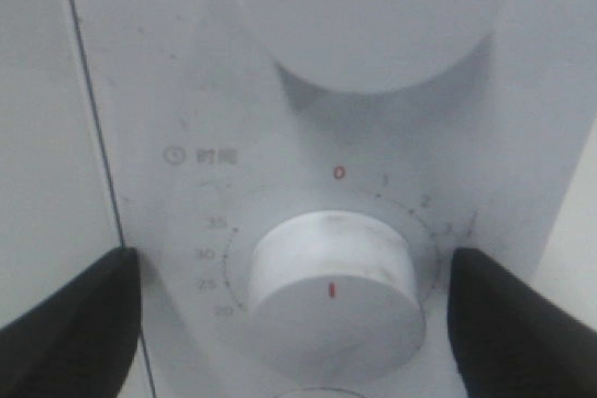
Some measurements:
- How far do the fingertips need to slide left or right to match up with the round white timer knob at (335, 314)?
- Roughly 0.7 centimeters to the right.
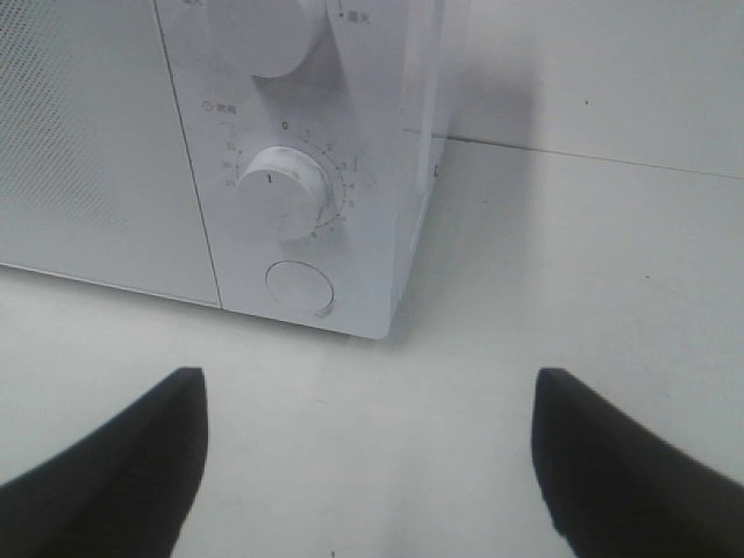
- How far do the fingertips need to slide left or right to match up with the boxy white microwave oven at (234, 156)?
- Roughly 5.6 centimeters to the left.
